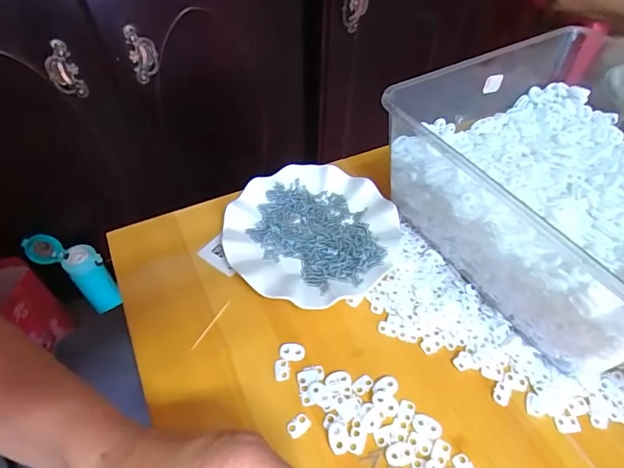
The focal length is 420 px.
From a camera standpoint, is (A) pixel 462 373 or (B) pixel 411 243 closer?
(A) pixel 462 373

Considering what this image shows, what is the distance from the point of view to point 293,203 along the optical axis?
48.0cm

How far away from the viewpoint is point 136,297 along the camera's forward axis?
0.42 m

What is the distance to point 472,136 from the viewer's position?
48.9cm

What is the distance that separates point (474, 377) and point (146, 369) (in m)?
0.28

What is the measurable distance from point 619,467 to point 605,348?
4.16 inches

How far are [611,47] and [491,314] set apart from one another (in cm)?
82.9

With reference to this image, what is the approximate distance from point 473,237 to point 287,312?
0.19 m

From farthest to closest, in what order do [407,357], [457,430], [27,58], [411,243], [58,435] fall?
[27,58] > [411,243] > [407,357] > [457,430] > [58,435]

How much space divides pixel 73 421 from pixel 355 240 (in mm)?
289

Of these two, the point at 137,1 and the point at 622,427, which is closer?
the point at 622,427

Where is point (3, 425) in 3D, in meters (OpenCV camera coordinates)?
(-0.196, 0.122, 0.269)

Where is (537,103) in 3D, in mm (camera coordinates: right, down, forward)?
(275, -158, 515)

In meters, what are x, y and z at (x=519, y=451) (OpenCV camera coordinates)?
(0.164, 0.172, 0.334)

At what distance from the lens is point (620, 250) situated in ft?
1.36

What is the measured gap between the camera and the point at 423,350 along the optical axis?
38.5 centimetres

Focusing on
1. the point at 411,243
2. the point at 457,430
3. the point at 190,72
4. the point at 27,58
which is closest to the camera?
the point at 457,430

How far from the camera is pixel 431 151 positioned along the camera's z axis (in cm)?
41.5

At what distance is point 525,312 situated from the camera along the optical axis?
14.62 inches

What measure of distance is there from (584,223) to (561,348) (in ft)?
0.49

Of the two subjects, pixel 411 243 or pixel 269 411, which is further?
pixel 411 243

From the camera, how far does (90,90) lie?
654 millimetres

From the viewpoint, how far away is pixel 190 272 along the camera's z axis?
43.7 centimetres
